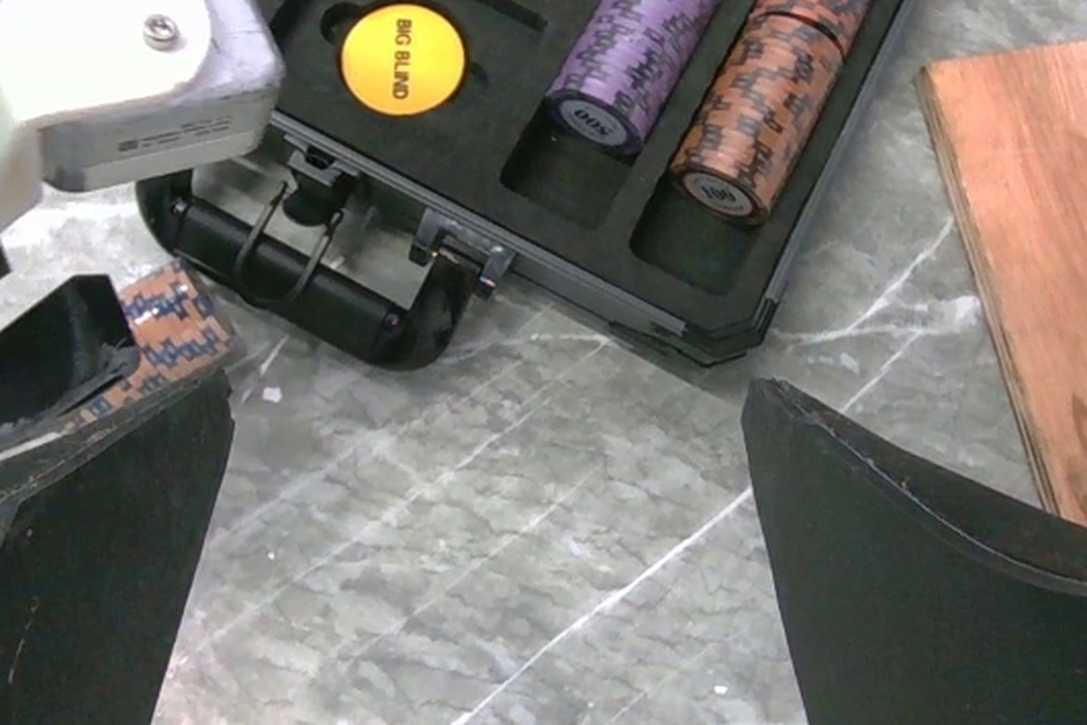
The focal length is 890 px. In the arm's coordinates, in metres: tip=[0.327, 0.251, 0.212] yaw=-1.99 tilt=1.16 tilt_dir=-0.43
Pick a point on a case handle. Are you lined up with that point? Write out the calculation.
Case handle: pixel (395, 337)
Spot straight below the gripper: (493, 480)
Error right in the image ≈ -0.037 m
Error up in the image ≈ 0.050 m
Image right, in the arm's axes = (cos(yaw), sin(yaw)) = (cos(-1.99), sin(-1.99)) = (-0.407, -0.913)
Image up, in the arm's axes = (-sin(yaw), cos(yaw)) = (0.913, -0.407)
Move = error right * image right + error up * image up = -0.037 * (-0.407, -0.913) + 0.050 * (0.913, -0.407) = (0.061, 0.013) m
Goal = tip + move = (0.327, 0.251) + (0.061, 0.013) = (0.388, 0.264) m
Distance to move = sqrt(0.061^2 + 0.013^2) = 0.062 m
Lined up (within 0.02 m)? 0.062 >= 0.02, so no
